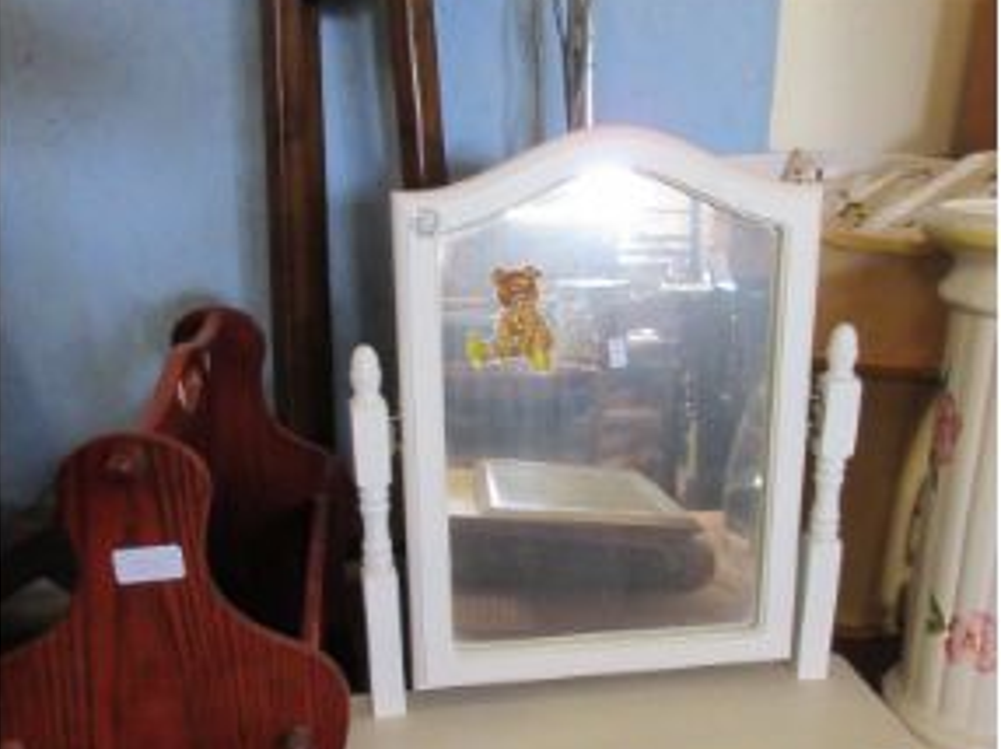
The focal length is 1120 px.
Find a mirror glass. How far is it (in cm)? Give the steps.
Pixel: (607, 411)
Edge pixels: (586, 635), (624, 169)
Span in the image = √((624 - 586)² + (635 - 169)²) = 468 px
True span ≈ 35.8 cm
Depth = focal length × true span / span in the image = 1120 × 35.8 / 468 = 85.7 cm
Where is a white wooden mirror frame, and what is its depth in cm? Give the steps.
Pixel: (428, 407)
Edge pixels: (554, 673), (631, 127)
Span in the image = √((631 - 554)² + (673 - 127)²) = 551 px
True span ≈ 40.9 cm
Depth = focal length × true span / span in the image = 1120 × 40.9 / 551 = 83.1 cm
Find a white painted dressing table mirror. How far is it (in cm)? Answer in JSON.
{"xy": [610, 547], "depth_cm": 88.2}
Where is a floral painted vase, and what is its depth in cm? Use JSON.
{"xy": [957, 537], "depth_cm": 88.3}
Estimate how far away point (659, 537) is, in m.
0.890
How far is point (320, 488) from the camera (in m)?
1.007
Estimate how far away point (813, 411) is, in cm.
89.4
